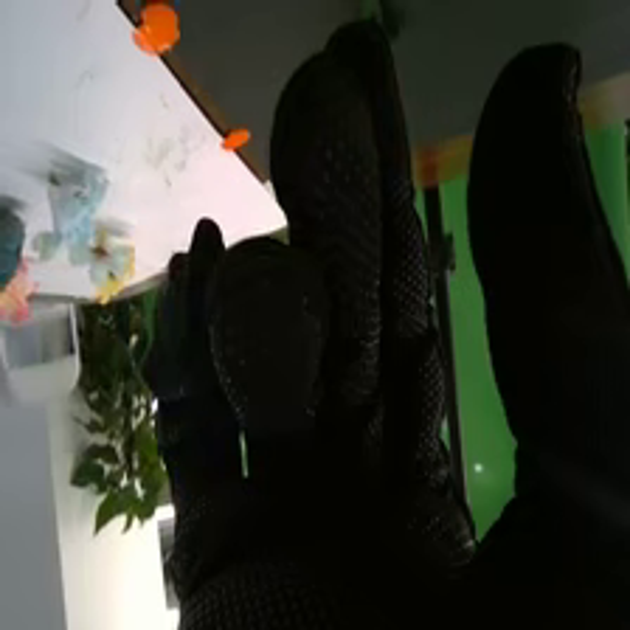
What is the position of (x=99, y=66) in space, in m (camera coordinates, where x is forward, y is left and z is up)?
(0.142, 0.099, 0.063)

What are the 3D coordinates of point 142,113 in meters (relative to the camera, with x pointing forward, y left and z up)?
(0.173, 0.097, 0.061)

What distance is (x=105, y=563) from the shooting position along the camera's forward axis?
2.731m

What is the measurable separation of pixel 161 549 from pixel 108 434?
114.2 centimetres

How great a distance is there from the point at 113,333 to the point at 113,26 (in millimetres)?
3067

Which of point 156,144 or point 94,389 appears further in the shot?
point 94,389

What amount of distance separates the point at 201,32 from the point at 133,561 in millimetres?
3641

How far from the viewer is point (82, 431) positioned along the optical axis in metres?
2.607

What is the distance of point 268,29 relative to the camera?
0.143 metres

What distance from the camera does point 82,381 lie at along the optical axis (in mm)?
2572

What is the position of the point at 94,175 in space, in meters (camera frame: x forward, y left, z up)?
(0.203, 0.145, 0.050)

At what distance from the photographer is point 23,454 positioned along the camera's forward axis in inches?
94.01

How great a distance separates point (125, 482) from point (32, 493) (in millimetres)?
602

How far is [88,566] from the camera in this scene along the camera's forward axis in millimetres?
2586

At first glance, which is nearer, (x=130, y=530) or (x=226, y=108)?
(x=226, y=108)

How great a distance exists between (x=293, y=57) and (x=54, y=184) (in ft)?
0.521

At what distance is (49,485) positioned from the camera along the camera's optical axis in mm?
2386

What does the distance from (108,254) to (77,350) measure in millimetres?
2689

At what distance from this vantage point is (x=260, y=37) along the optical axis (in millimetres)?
146

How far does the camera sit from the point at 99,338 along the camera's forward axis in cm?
263.8

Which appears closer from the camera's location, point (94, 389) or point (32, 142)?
point (32, 142)
